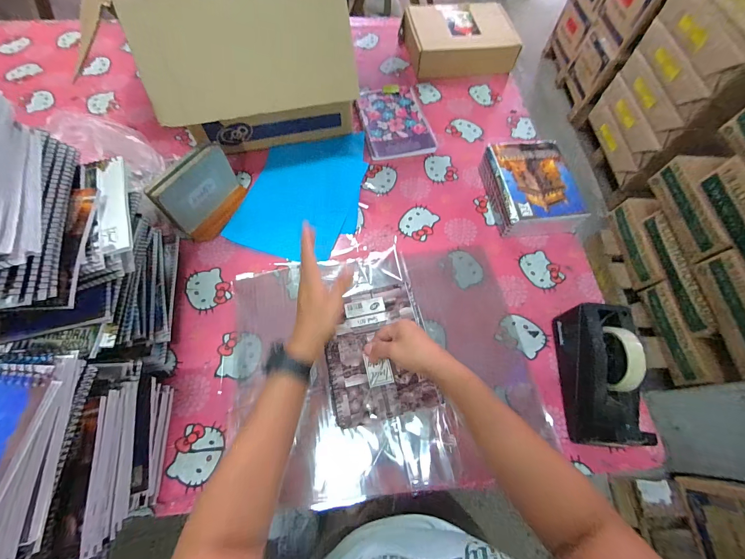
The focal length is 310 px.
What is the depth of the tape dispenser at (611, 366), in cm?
47.6
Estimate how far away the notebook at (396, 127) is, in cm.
76.5
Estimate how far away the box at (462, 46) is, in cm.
85.5
